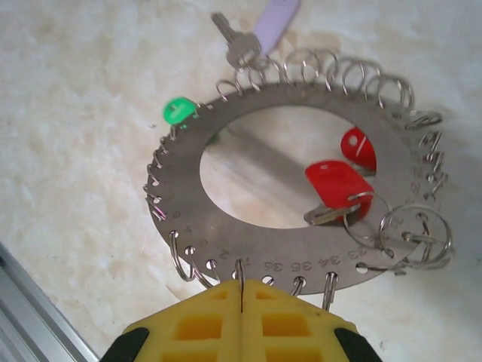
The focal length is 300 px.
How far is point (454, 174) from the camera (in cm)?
16.1
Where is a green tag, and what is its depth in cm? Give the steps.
Pixel: (179, 108)
Edges: (165, 119), (190, 101)
Size in the image = √((190 − 165)² + (119 − 101)²) = 31 px
True size ≈ 2.3 cm
Depth = focal length × true size / size in the image = 300 × 2.3 / 31 = 22.3 cm
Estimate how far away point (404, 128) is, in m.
0.15
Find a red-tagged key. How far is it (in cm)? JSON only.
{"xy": [337, 182], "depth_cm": 13.7}
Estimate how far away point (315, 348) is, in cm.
5.7
